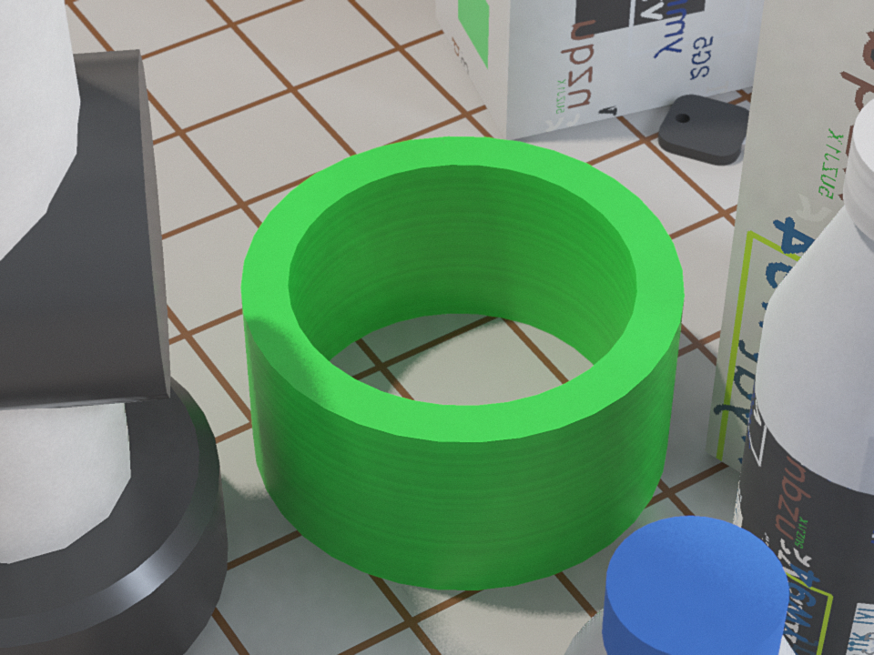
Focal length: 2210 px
What depth would a depth sensor at the camera report for the key at <705, 130>? Report lengths in metres.
About 0.586 m.
How far is the surface at <381, 487> from where the picture was taken? Report lengths in metres.
About 0.461 m.
Between the surface at <572, 148> and the surface at <492, 519>, which is further from where the shot was taken?
The surface at <572, 148>.
So which is further, the surface at <77, 197> or the surface at <595, 521>?
The surface at <595, 521>.
How far off is the surface at <625, 29> from whoever took this picture? Report lengths in metres.
About 0.574 m.
How far is the key at <705, 130> located from the surface at <492, 519>? Report lengths in metres.
About 0.164 m.
From this vantage point, how far off is the surface at <787, 478>? Report lengths in metres.
About 0.394 m.
